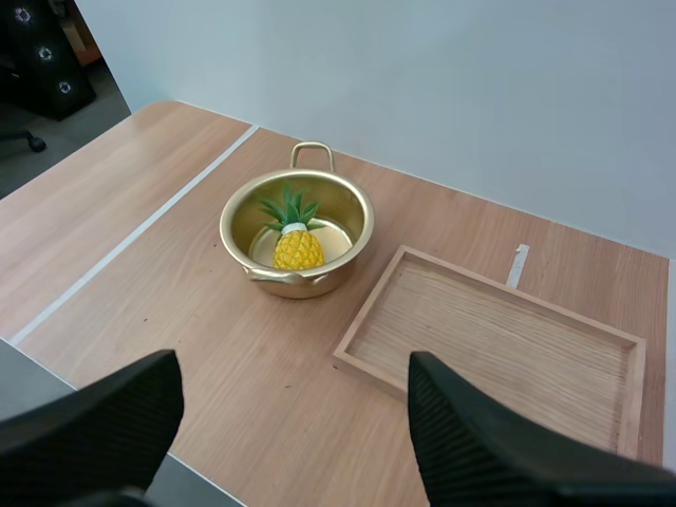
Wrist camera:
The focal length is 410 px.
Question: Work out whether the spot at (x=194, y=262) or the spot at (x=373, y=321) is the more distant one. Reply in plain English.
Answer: Farther: the spot at (x=194, y=262)

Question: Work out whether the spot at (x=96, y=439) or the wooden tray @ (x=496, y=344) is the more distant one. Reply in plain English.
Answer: Farther: the wooden tray @ (x=496, y=344)

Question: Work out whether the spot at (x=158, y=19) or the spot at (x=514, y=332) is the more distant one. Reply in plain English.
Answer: Farther: the spot at (x=158, y=19)

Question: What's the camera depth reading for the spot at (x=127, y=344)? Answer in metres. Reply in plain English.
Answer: About 0.428 m.

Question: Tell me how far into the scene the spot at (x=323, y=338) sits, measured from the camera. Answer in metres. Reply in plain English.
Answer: I'd estimate 0.429 m.

